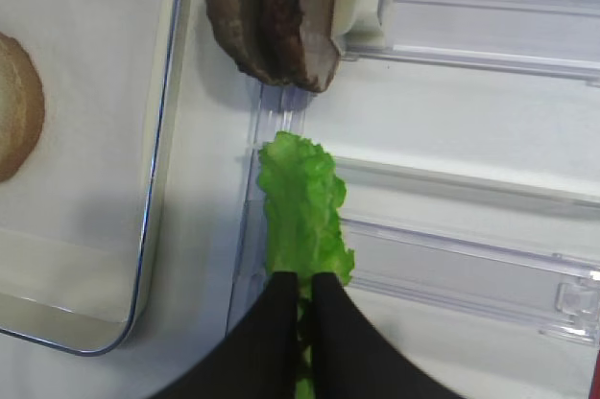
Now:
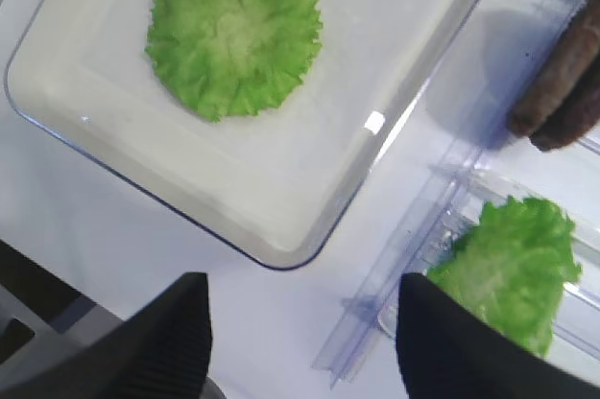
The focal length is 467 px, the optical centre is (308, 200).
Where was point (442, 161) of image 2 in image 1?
[248, 148]
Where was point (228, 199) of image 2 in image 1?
[44, 282]
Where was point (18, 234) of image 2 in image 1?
out of view
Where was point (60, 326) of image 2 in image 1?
out of view
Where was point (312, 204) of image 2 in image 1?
[129, 254]
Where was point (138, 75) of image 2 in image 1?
out of view
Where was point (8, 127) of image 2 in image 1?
out of view
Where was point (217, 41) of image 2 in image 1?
out of view
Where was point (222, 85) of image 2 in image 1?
out of view
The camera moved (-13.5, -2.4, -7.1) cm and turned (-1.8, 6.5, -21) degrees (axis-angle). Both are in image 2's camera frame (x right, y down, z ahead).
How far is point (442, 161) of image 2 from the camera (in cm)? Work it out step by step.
Same point in image 1: (248, 148)
Lens distortion: small
Corrected for the turn = (248, 148) rotated by (1.8, -6.5, 21) degrees = (220, 104)
Parallax in x = 220 - 442 = -222 px
Pixels from centre = 220 - 308 = -88 px
Depth = (focal length · move right - pixels from centre · move ahead) / parallax = (467 · (-13.5) - (-88) · (-7.1)) / (-222) = (-6304.5 - 624.8) / (-222) = -6929.3 / (-222) = 31.2 cm
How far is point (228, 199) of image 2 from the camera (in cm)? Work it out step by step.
Same point in image 1: (44, 282)
Lens distortion: small
Corrected for the turn = (44, 282) rotated by (1.8, -6.5, 21) degrees = (-40, 156)
Parallax in x = -40 - 228 = -268 px
Pixels from centre = -40 - 308 = -348 px
Depth = (focal length · move right - pixels from centre · move ahead) / parallax = (467 · (-13.5) - (-348) · (-7.1)) / (-268) = (-6304.5 - 2470.8) / (-268) = -8775.3 / (-268) = 32.7 cm
